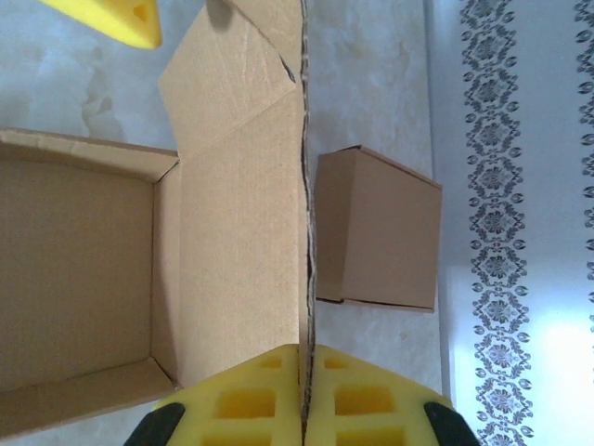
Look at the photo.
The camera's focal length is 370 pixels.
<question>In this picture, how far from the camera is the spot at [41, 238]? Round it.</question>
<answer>Around 22 centimeters.</answer>
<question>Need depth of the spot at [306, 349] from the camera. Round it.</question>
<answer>Around 7 centimeters.</answer>
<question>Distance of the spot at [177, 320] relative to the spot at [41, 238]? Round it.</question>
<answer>Around 10 centimeters.</answer>
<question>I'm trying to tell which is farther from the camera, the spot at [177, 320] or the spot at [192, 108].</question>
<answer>The spot at [177, 320].</answer>
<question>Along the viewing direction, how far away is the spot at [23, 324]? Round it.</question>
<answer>Around 21 centimeters.</answer>
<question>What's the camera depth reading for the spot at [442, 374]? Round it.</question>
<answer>Around 52 centimeters.</answer>
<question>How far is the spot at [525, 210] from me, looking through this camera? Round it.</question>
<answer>Around 46 centimeters.</answer>
